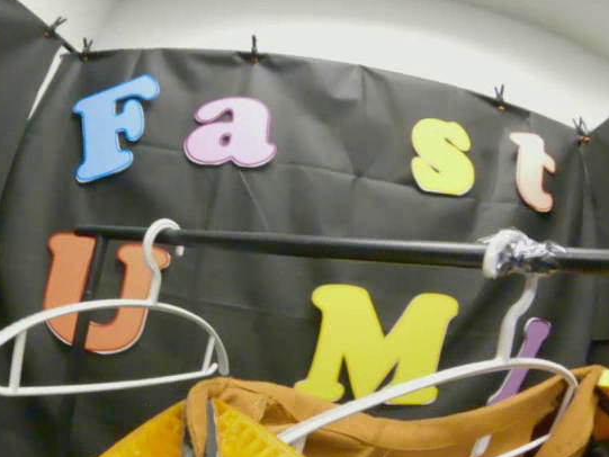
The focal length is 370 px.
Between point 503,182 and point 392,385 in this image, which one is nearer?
point 392,385

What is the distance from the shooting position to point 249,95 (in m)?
0.861

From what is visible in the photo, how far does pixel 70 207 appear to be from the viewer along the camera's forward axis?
2.364ft

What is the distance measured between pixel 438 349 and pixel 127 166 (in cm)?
82.6

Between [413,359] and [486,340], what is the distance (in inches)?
7.28

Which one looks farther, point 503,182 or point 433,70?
point 433,70

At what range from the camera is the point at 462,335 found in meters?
0.677

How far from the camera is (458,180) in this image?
2.559 feet

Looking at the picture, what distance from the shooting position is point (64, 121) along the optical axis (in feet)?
2.523

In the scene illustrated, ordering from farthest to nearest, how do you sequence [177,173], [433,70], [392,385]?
[433,70], [177,173], [392,385]

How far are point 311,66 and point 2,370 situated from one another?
1.206m

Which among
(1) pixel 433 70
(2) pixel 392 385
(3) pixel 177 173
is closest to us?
(2) pixel 392 385

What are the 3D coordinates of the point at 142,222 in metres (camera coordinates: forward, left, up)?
(0.734, 0.354, 0.018)

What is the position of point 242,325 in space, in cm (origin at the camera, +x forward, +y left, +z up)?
(66.4, 11.3, -21.3)

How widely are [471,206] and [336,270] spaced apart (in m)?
0.360

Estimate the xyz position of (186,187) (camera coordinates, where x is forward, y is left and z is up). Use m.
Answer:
(0.765, 0.259, 0.106)

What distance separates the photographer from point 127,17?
1.415 meters

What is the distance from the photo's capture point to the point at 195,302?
2.215 feet

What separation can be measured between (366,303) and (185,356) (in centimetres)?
37.5

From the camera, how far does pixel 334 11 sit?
1.397 metres

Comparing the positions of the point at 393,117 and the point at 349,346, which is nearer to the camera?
the point at 349,346

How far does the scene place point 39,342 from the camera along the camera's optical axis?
0.624 metres

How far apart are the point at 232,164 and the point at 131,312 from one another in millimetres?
430
